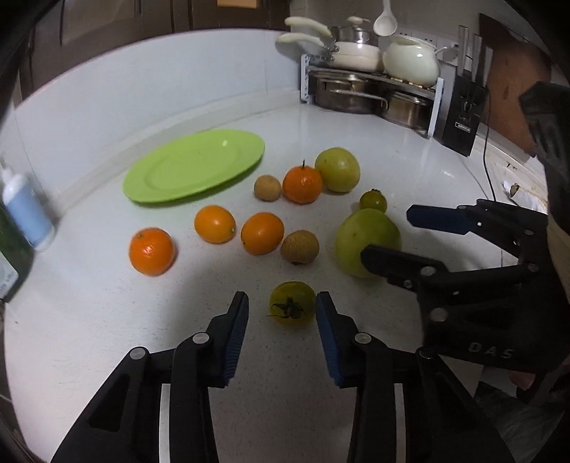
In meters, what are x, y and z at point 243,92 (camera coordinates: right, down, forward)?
(-0.097, -0.376, 0.453)

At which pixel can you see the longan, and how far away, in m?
(300,246), 0.161 m

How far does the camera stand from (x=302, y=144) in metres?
0.34

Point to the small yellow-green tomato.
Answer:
(292, 307)

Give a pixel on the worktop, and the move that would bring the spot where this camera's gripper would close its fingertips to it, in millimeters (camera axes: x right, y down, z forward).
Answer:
(107, 321), offset (-149, 33, 3)

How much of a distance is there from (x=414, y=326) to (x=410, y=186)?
20.2cm

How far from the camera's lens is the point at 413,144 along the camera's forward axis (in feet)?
1.23

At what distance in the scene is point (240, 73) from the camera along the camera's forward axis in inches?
16.20

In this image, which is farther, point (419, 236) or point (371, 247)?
point (419, 236)

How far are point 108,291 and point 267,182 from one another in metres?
0.19

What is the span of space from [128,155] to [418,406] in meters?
0.49

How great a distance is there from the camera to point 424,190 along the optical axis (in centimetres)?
25.0

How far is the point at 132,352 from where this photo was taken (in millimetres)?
62

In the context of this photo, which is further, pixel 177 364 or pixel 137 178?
pixel 137 178

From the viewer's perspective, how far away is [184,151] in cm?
33.3

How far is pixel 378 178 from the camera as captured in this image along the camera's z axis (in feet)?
0.87

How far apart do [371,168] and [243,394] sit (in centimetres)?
30.7

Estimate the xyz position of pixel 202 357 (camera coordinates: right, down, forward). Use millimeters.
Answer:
(-29, 42, 69)

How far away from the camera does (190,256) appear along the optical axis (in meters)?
0.18

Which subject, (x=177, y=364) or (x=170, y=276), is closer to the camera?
(x=177, y=364)
